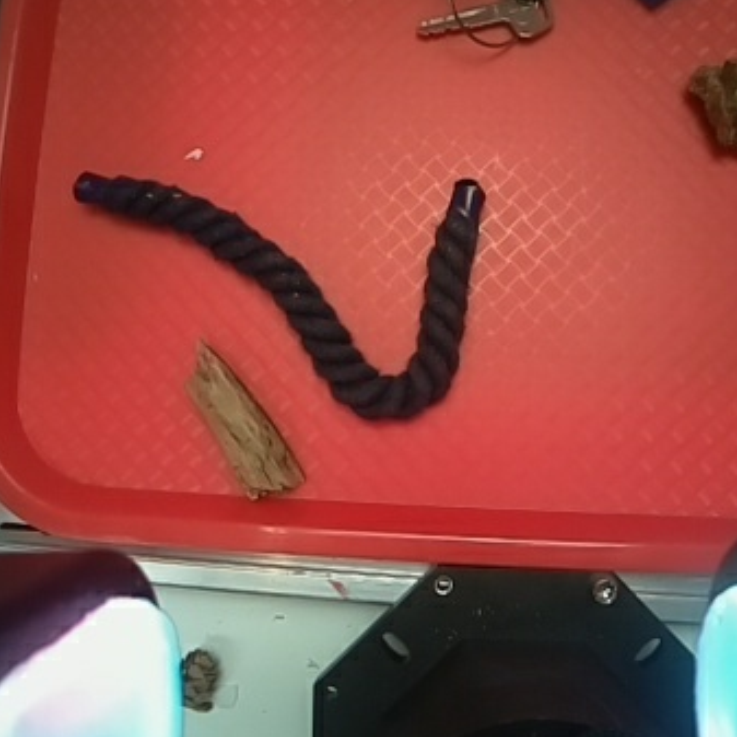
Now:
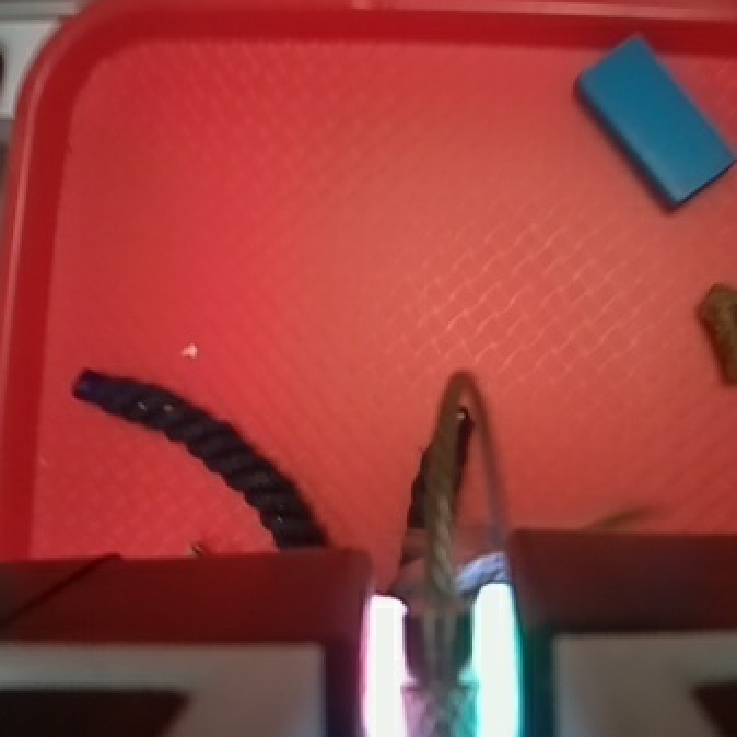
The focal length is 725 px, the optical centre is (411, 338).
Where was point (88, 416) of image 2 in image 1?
[83, 223]
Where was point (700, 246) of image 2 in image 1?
[681, 37]
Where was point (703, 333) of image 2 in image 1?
[691, 111]
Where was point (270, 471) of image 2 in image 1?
[279, 252]
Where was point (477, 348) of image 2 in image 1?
[482, 134]
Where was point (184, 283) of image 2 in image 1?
[187, 88]
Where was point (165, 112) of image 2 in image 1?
out of view
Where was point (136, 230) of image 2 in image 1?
[138, 42]
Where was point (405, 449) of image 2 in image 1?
[416, 233]
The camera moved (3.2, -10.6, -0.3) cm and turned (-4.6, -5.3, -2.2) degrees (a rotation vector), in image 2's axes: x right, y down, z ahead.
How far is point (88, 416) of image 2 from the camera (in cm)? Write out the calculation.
Same point in image 1: (83, 223)
Lens distortion: small
Without the rotation = (83, 223) rotated by (4.6, 5.3, 2.2) degrees = (162, 157)
Parallax in y = 157 - 416 = -259 px
Pixels from centre = 157 - 338 = -181 px
Depth = (focal length × move down - pixels from centre × move ahead) / parallax = (725 × (-10.6) - (-181) × (-0.3)) / (-259) = (-7685 - 54.3) / (-259) = -7739.3 / (-259) = 29.9 cm
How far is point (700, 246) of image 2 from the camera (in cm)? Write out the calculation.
Same point in image 1: (681, 37)
Lens distortion: small
Without the rotation = (681, 37) rotated by (4.6, 5.3, 2.2) degrees = (786, -35)
Parallax in y = -35 - 246 = -281 px
Pixels from centre = -35 - 338 = -373 px
Depth = (focal length × move down - pixels from centre × move ahead) / parallax = (725 × (-10.6) - (-373) × (-0.3)) / (-281) = (-7685 - 111.9) / (-281) = -7796.9 / (-281) = 27.7 cm
